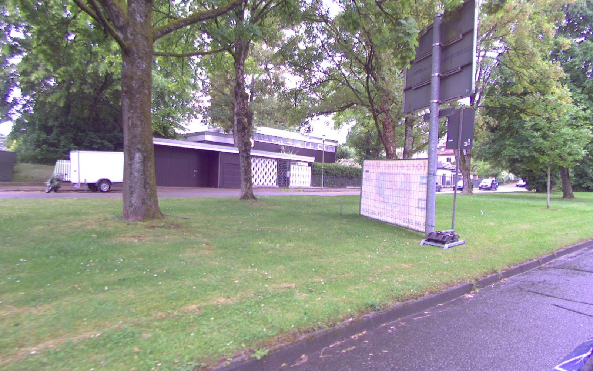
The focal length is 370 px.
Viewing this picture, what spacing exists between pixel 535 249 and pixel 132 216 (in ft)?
27.9

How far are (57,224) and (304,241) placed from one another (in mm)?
4984

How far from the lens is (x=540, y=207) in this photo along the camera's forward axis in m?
19.6

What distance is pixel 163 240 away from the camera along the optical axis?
21.1 ft

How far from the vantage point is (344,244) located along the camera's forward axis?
7469 mm

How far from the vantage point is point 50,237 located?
6020 mm

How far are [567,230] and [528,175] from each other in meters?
39.1

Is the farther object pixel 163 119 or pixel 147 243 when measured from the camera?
pixel 163 119

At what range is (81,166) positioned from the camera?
696 inches

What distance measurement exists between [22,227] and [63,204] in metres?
4.01

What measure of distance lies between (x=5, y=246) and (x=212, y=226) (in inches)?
146

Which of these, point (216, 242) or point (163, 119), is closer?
point (216, 242)

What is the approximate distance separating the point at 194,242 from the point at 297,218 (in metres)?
4.28

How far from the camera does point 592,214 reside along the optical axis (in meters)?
17.1

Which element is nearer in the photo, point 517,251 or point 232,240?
point 232,240

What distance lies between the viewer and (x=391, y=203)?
10.7 metres

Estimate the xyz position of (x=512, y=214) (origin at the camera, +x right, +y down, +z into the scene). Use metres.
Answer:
(8.55, 1.11, 15.22)

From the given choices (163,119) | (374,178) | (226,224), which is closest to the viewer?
(226,224)

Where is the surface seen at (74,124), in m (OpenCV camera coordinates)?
(-14.65, -3.88, 23.28)

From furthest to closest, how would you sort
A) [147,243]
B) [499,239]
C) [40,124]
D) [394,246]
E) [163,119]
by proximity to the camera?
[163,119] → [40,124] → [499,239] → [394,246] → [147,243]

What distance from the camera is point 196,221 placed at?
8.45 m

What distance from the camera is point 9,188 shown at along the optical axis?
1686 cm

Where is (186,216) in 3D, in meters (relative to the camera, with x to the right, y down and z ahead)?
(-2.64, 0.72, 8.64)
